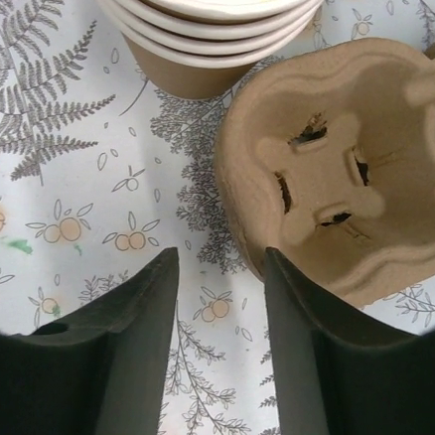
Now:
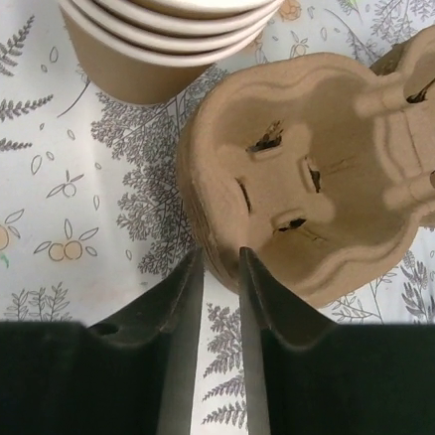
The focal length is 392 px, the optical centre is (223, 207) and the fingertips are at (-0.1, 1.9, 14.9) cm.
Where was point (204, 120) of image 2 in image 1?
[234, 118]
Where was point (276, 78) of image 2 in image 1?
[312, 70]
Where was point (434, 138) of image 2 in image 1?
out of view
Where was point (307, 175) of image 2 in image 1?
[354, 167]
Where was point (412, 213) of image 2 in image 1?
out of view
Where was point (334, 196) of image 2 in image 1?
[383, 189]
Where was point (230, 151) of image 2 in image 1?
[271, 144]
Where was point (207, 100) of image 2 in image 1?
[238, 98]
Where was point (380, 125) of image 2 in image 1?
[433, 114]
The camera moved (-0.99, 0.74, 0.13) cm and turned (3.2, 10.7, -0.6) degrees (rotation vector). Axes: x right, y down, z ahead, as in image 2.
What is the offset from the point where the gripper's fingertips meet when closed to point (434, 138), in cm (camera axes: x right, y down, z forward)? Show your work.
In image 1: out of view, so can't triangulate
Estimated depth ≈ 18.9 cm
Right of the camera = (x - centre x) * depth / focal length = (434 - 223) * 18.9 / 392 = 10.2 cm
Down from the camera = (y - centre y) * depth / focal length = (138 - 207) * 18.9 / 392 = -3.3 cm
From the fingertips = (right, down, depth) - fingertips = (10.2, -3.3, 18.9) - (-0.1, 1.9, 14.9) = (10.3, -5.2, 4.0) cm
Would closing now pinch that exact spot? no
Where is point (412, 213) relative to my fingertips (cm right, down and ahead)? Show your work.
In image 1: out of view, so can't triangulate
Estimated depth ≈ 17.9 cm
Right of the camera = (x - centre x) * depth / focal length = (412 - 223) * 17.9 / 392 = 8.6 cm
Down from the camera = (y - centre y) * depth / focal length = (213 - 207) * 17.9 / 392 = 0.3 cm
From the fingertips = (right, down, depth) - fingertips = (8.6, 0.3, 17.9) - (-0.1, 1.9, 14.9) = (8.7, -1.6, 3.0) cm
Would closing now pinch that exact spot? no
